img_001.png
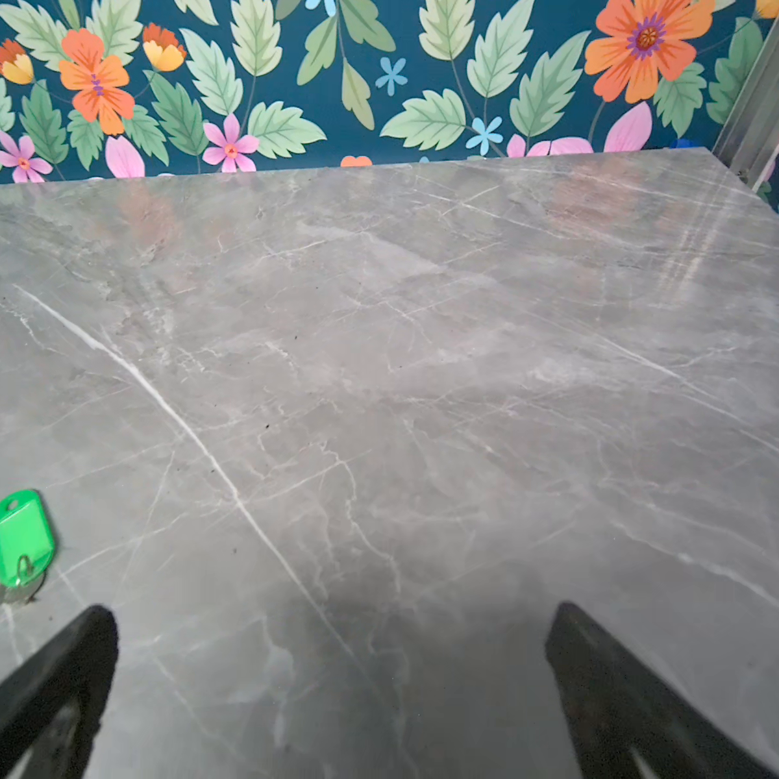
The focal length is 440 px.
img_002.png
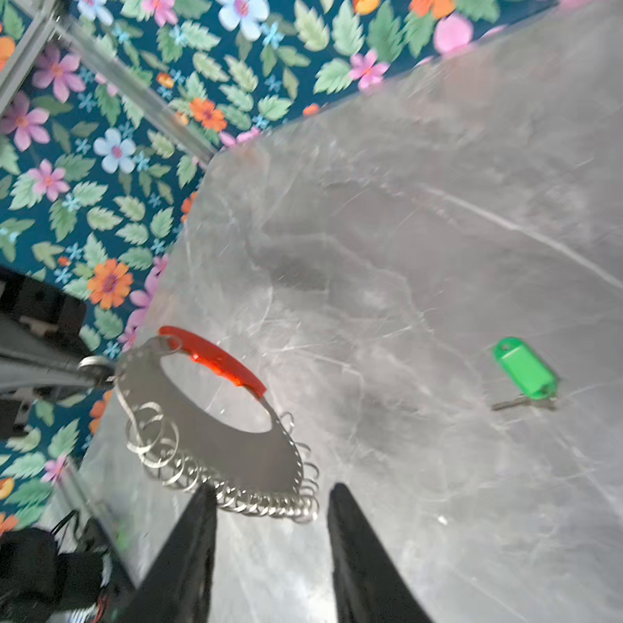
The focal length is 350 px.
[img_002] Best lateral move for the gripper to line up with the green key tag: right.
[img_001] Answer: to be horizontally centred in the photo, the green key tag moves right.
